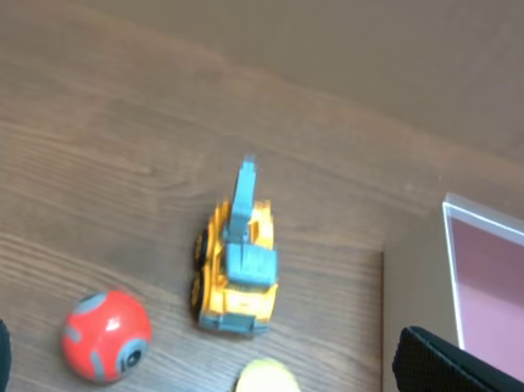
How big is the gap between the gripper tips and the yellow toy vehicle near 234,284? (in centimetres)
~19.6 cm
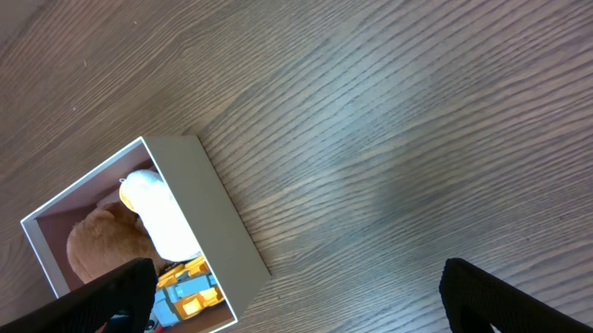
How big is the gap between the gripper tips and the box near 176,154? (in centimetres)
~24.8 cm
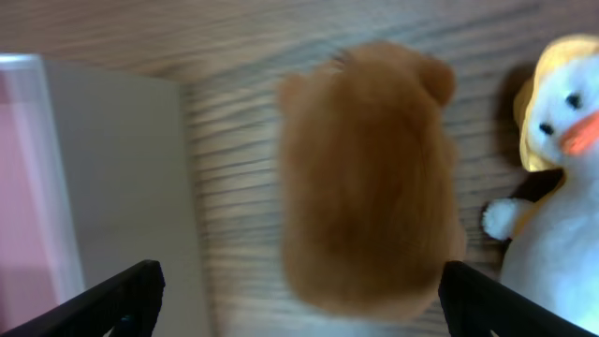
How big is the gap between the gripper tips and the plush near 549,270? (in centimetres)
~9.6 cm
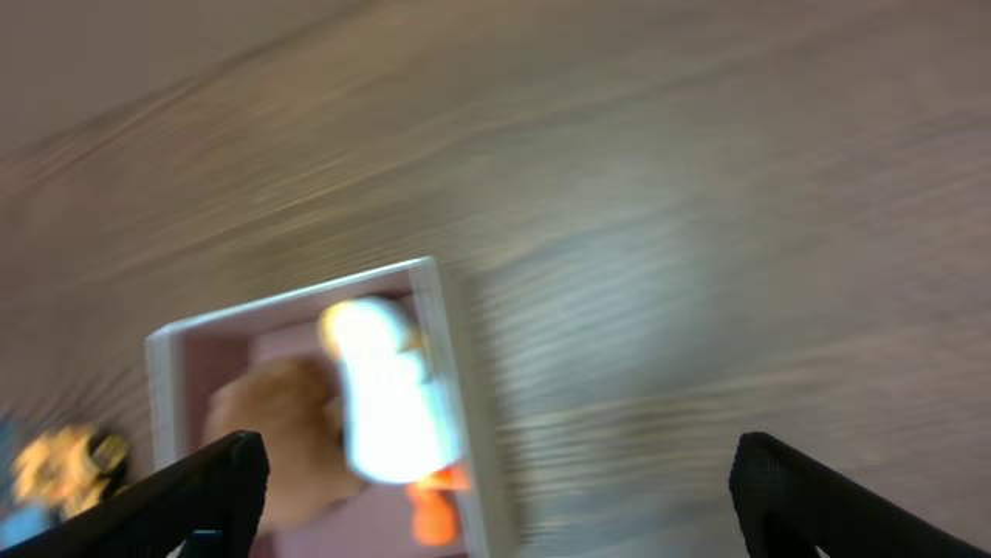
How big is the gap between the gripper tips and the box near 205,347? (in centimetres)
~33.6 cm
